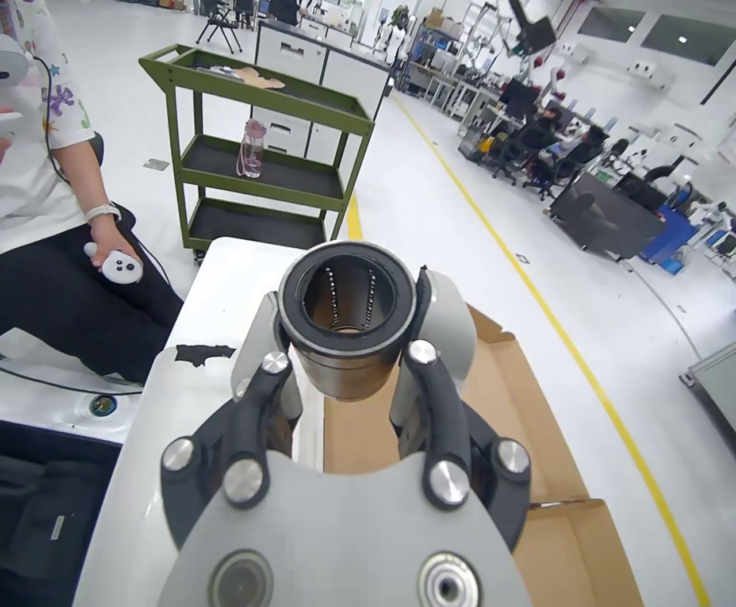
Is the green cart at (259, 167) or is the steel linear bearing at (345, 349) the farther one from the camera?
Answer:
Probably the green cart.
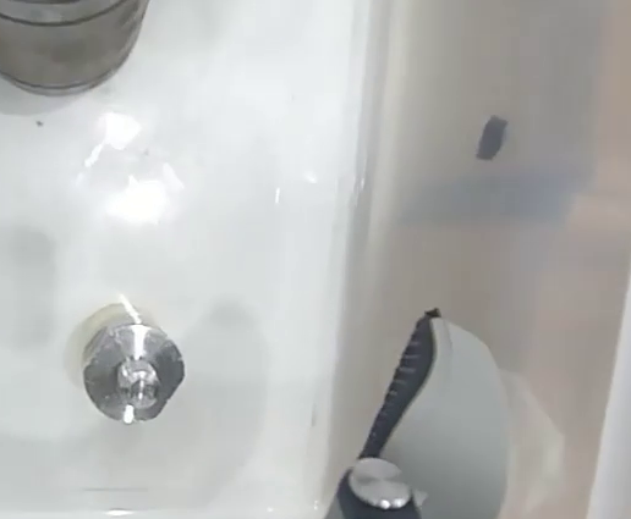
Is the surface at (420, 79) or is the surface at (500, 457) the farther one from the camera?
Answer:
Probably the surface at (420, 79).
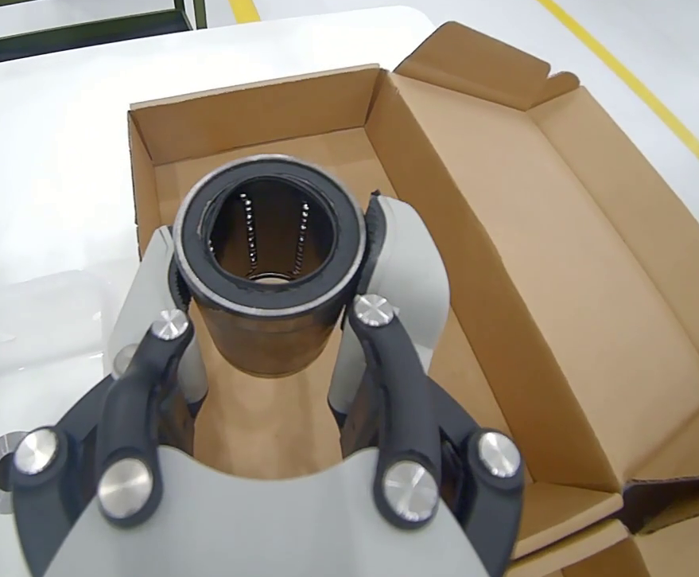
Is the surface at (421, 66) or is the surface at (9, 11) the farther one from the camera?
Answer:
Probably the surface at (9, 11).
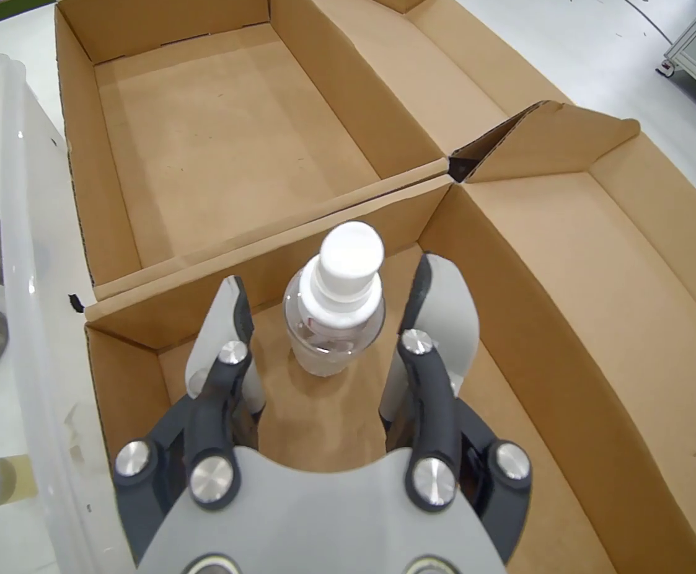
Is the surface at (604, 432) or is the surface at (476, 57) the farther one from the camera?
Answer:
Probably the surface at (476, 57).
